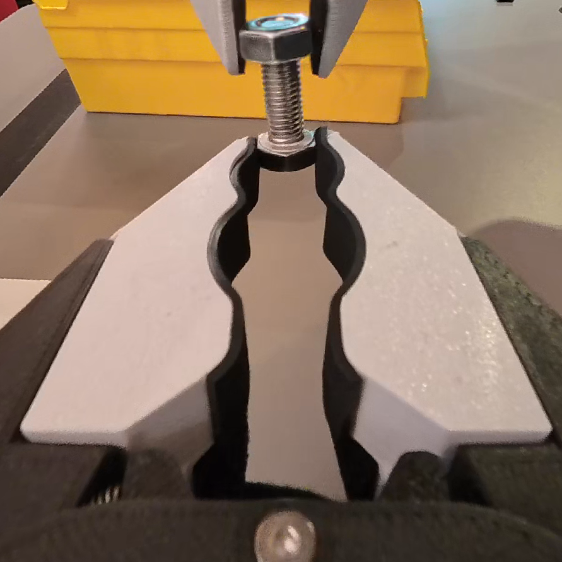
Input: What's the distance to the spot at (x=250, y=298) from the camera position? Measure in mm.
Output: 274 mm
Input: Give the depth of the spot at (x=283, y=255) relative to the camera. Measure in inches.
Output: 11.6 in
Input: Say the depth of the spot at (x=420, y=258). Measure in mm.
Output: 90 mm
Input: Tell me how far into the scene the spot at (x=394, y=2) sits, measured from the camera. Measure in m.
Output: 0.301 m
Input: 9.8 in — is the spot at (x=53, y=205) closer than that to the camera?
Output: no
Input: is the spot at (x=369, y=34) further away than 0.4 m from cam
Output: no
